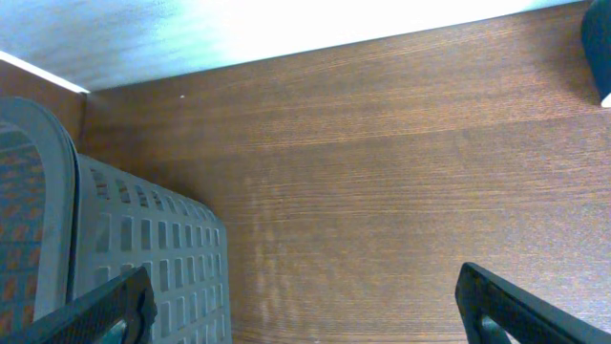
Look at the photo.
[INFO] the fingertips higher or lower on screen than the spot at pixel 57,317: Higher
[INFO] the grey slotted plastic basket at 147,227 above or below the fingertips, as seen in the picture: Above
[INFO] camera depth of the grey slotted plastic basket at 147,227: 28 cm
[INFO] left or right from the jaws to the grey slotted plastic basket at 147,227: Left
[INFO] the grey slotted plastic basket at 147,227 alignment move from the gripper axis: Left: 15 cm; down: 10 cm
